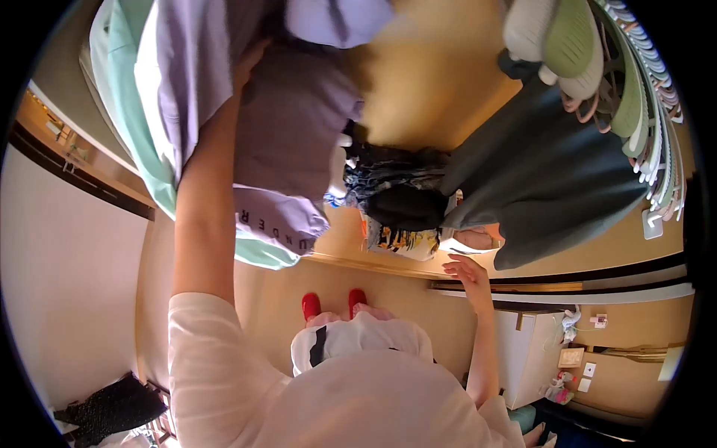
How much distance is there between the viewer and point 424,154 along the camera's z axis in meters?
0.92

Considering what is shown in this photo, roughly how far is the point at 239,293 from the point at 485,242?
1268 mm

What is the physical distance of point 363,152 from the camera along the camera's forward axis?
2.970ft

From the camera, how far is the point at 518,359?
0.84 meters

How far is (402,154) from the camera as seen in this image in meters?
0.94

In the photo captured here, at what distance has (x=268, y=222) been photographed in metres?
0.35

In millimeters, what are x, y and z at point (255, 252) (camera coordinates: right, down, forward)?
(-205, 50, 477)

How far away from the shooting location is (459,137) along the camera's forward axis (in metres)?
0.77

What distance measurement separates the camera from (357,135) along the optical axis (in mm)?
896

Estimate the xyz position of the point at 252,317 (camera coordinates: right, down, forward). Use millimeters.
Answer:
(-550, 496, 1162)

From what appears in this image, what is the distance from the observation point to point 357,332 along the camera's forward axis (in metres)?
0.47

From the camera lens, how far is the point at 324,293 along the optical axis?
4.692 feet

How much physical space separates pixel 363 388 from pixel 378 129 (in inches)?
34.16

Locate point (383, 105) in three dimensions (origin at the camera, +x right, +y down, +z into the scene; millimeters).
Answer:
(126, -450, 747)
